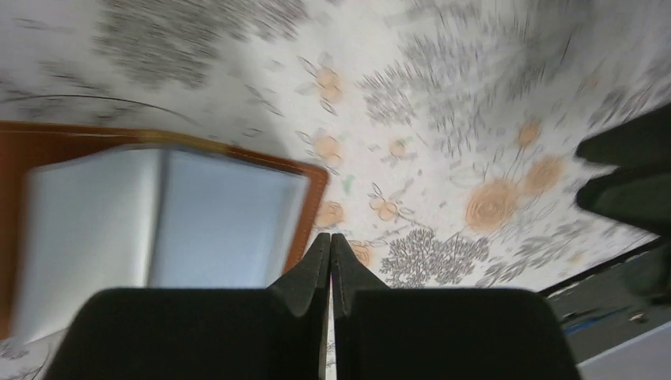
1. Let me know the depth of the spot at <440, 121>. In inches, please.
about 7.9 inches
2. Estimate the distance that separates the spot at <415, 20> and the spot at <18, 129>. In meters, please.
about 0.198 meters
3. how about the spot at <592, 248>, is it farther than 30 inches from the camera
no
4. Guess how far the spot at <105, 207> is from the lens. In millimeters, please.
about 162 millimeters
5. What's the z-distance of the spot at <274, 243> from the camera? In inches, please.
about 7.7 inches
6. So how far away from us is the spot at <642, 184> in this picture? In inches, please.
about 5.4 inches
